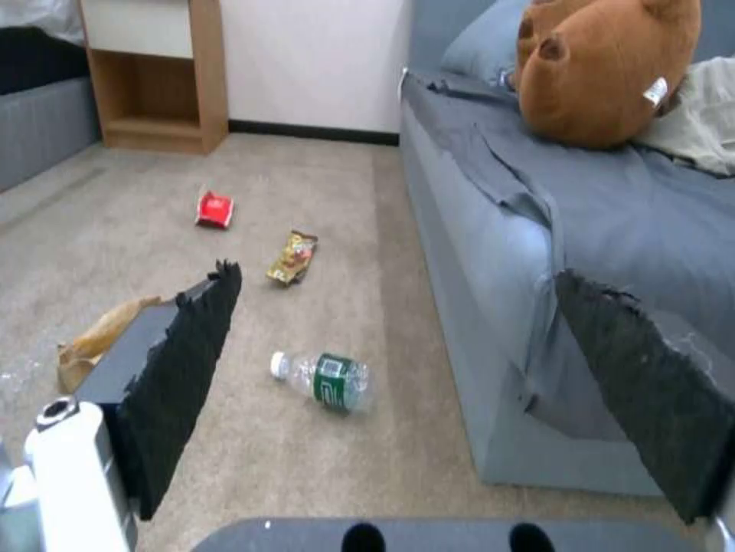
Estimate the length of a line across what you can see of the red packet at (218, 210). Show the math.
Real span ≈ 9.8 cm
Edge pixels: (196, 206), (232, 213)
Span in the image = √((232 − 196)² + (213 − 206)²) = 37 px
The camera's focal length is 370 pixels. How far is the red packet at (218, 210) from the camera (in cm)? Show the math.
Distance = focal length × real span / span in the image = 370 × 9.8 / 37 = 98.0 cm
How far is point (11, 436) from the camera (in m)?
0.527
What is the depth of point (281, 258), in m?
0.928
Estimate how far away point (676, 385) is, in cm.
7.9
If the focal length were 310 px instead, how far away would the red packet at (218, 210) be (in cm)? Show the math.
Distance = focal length × real span / span in the image = 310 × 9.8 / 37 = 82.1 cm
